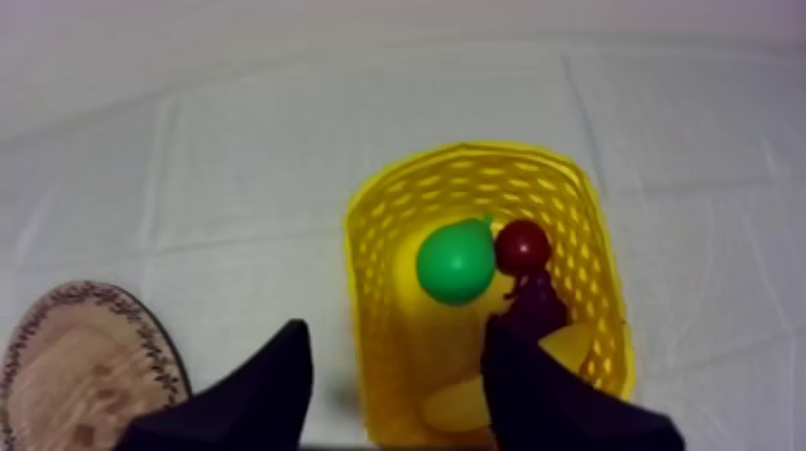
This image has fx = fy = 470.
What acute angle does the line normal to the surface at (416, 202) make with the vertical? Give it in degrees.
82
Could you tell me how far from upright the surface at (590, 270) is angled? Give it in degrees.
11
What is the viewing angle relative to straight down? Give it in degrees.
21
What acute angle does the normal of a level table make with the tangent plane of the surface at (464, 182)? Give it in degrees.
9
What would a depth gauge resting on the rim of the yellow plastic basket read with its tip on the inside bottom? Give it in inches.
4.0
